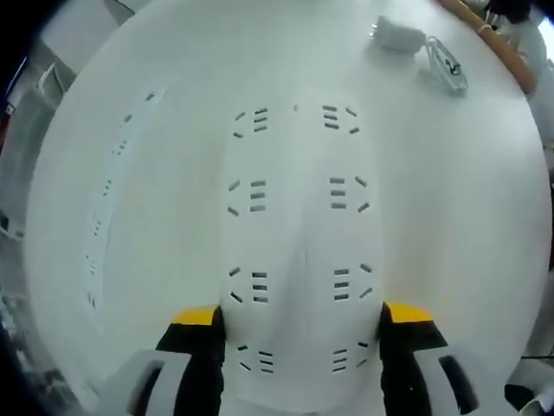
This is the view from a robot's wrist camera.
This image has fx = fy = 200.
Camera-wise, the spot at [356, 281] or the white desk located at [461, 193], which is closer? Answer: the spot at [356, 281]
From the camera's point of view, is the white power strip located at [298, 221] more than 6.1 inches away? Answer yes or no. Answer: no
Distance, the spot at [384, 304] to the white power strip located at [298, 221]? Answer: 2.5 inches
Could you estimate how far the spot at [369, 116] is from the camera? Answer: 5.1 inches
